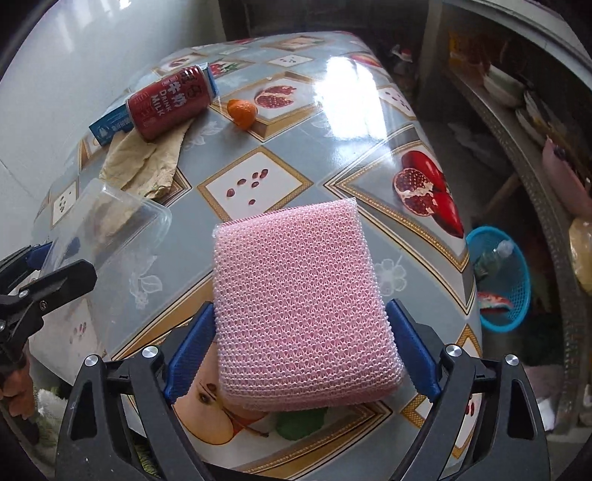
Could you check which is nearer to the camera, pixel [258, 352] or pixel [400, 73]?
Pixel [258, 352]
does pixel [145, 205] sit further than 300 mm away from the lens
No
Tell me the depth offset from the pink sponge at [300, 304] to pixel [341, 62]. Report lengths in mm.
Approximately 184 mm
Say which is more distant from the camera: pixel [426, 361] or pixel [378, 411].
Pixel [378, 411]
